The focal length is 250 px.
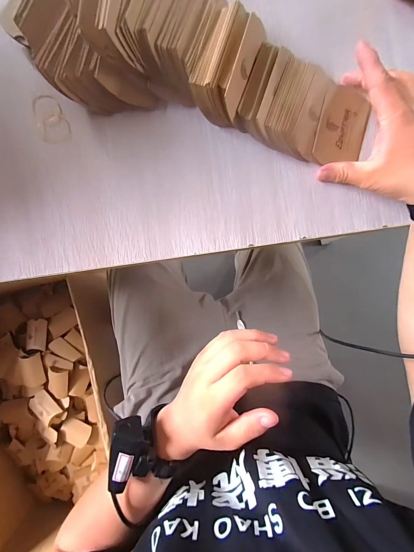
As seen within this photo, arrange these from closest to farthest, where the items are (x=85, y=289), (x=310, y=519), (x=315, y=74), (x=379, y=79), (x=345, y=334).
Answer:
(x=310, y=519) → (x=379, y=79) → (x=315, y=74) → (x=85, y=289) → (x=345, y=334)

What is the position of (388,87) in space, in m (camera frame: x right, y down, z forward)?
(0.174, -0.181, 0.243)

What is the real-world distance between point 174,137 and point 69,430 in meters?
0.79

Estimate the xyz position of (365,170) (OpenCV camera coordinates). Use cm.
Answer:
(16.9, -11.2, 27.0)

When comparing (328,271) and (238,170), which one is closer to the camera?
(238,170)

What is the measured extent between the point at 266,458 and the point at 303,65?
0.45m

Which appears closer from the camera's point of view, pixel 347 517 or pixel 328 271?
pixel 347 517

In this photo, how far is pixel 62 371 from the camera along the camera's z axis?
0.69 metres

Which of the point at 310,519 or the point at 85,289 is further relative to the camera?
the point at 85,289

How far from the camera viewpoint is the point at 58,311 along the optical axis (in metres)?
0.73

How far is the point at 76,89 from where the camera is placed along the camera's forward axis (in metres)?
0.27

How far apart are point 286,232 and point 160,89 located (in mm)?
210

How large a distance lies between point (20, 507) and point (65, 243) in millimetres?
829

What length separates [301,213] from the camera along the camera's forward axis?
298 millimetres

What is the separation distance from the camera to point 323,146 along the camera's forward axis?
293 mm

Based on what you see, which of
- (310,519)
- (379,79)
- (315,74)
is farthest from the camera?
(315,74)

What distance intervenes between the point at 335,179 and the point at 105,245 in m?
0.27

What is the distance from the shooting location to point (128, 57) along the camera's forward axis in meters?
0.24

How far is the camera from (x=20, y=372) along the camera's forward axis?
67.1 cm

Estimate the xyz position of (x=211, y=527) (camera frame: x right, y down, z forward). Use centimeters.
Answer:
(0.5, 24.5, 24.8)

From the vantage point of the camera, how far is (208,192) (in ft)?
0.97

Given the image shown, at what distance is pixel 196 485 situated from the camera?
1.043ft

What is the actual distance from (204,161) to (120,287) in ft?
0.96
